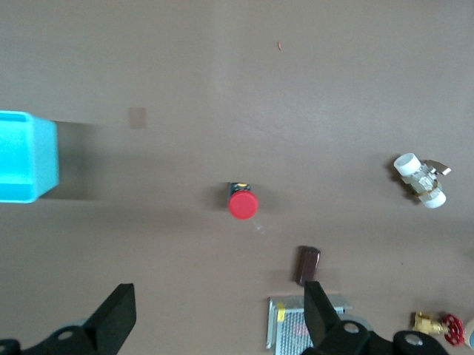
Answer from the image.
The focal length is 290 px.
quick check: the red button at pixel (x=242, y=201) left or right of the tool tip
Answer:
right
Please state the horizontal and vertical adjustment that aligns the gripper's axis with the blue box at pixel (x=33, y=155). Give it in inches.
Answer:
left: 9.2, up: 3.0
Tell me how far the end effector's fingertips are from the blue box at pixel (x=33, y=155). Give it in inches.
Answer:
12.1
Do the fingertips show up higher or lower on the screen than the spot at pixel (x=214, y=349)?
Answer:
higher
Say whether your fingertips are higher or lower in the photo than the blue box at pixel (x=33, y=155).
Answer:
lower
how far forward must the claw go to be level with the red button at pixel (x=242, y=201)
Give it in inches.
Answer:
8.2
